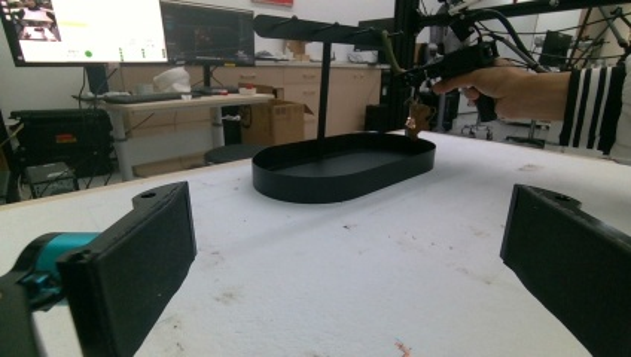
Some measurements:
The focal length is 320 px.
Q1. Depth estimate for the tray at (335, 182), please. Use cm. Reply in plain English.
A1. Somewhere near 33.5 cm.

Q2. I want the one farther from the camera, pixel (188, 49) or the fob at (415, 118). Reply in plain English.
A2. Pixel (188, 49) is the farther one.

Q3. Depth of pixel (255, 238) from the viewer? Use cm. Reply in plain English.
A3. Maybe 26.6 cm.

